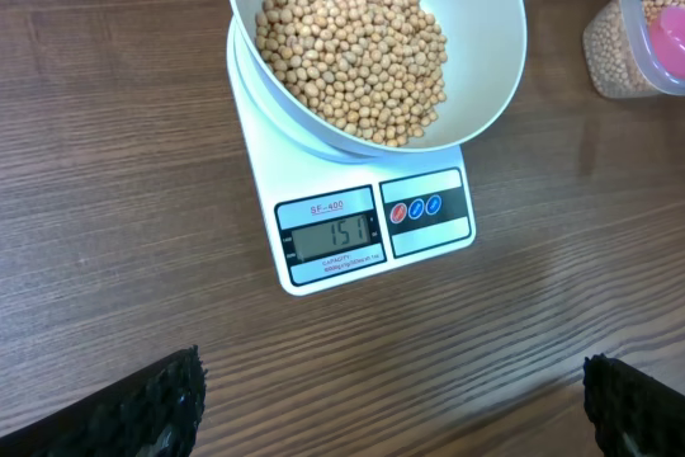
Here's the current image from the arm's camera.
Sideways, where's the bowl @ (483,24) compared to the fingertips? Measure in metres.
right by 0.052 metres
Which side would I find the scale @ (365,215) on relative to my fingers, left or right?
left
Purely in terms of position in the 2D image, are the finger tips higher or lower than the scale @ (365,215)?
lower
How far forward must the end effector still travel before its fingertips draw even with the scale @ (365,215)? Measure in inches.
7.5 inches
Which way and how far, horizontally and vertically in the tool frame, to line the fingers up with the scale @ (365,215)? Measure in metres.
left by 0.027 metres, down by 0.045 metres
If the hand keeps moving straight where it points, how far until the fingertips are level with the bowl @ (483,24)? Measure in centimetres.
23.0 centimetres
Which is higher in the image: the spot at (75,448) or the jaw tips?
the jaw tips
